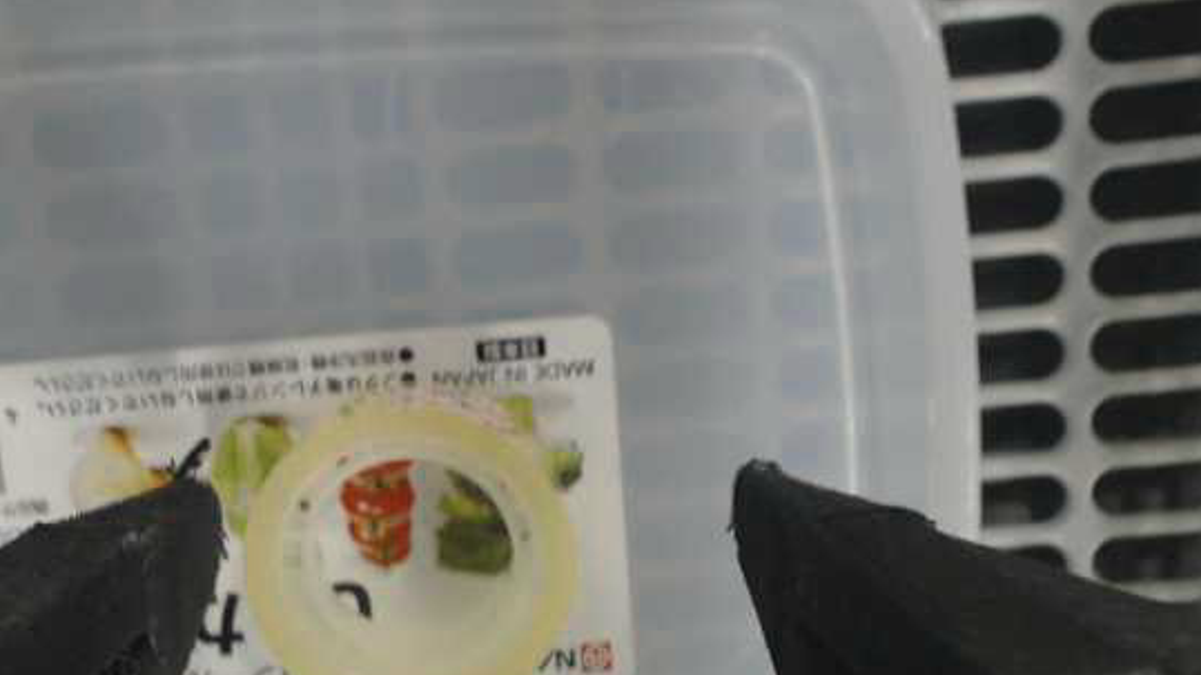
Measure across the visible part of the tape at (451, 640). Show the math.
Real size ≈ 4.3 cm
Edge pixels: (246, 561), (575, 561)
Apparent size = 575 − 246 = 329 px
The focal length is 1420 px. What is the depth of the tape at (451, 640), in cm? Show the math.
Distance = focal length × real size ÷ apparent size = 1420 × 4.3 ÷ 329 = 18.6 cm
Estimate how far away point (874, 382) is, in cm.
18.7
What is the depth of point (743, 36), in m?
0.178
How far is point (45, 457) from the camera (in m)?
0.188
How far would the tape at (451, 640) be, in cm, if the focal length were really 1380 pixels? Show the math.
Distance = focal length × real size ÷ apparent size = 1380 × 4.3 ÷ 329 = 18.0 cm
